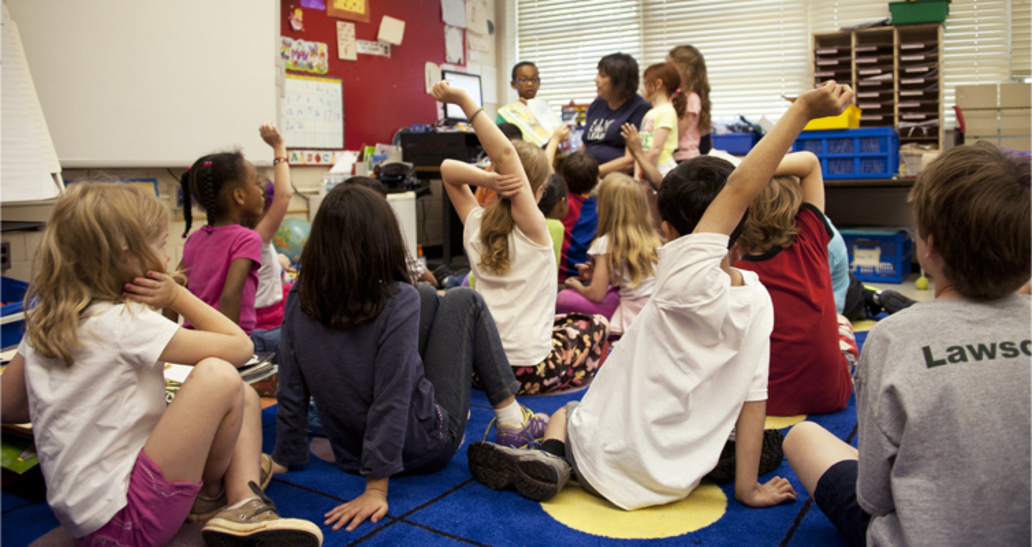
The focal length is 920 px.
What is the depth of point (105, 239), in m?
1.52
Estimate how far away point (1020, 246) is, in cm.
123.4
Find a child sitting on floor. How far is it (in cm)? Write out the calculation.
Location: (678, 353)
Edges: (604, 497), (830, 82)
Apparent size = √((830 − 604)² + (497 − 82)²) = 473 px
True size ≈ 85.3 cm
Distance from the camera = focal length × true size ÷ apparent size = 920 × 85.3 ÷ 473 = 165.9 cm
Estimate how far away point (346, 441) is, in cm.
188.8
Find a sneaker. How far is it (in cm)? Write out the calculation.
Location: (518, 469)
Edges: (469, 458), (567, 480)
Apparent size = √((567 − 469)² + (480 − 458)²) = 100 px
True size ≈ 19.6 cm
Distance from the camera = focal length × true size ÷ apparent size = 920 × 19.6 ÷ 100 = 180.3 cm
